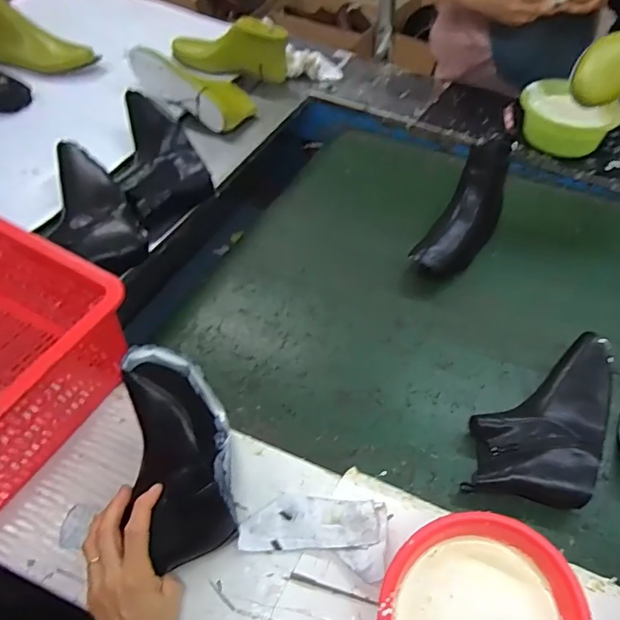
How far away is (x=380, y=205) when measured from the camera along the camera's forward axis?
3.073 feet

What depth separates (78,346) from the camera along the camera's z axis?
54.3 cm

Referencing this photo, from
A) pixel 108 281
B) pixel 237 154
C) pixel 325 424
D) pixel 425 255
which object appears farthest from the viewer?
pixel 237 154

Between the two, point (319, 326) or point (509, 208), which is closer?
point (319, 326)

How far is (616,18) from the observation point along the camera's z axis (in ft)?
3.591

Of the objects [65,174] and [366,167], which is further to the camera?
[366,167]

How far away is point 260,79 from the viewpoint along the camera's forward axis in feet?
3.767

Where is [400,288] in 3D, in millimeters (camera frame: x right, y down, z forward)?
(158, -30, 795)

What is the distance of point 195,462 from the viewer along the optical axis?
19.04 inches

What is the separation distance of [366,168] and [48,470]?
30.95 inches

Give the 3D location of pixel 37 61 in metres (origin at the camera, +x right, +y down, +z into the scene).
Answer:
(-0.510, -0.464, 1.146)

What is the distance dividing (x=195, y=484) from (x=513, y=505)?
0.375 meters

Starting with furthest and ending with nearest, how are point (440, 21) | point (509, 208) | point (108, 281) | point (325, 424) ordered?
1. point (440, 21)
2. point (509, 208)
3. point (325, 424)
4. point (108, 281)

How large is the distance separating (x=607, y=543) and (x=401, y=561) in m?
0.280

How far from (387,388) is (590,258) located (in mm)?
460

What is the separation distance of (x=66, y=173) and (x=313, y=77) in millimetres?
570

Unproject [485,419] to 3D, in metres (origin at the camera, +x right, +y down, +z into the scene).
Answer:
(0.231, 0.144, 0.572)

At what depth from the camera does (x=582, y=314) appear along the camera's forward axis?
0.723 metres

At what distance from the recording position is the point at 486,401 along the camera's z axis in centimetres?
62.5

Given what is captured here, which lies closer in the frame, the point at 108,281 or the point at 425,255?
the point at 108,281

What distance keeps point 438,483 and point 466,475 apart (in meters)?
0.039

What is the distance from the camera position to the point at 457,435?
597mm

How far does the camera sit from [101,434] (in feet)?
2.007
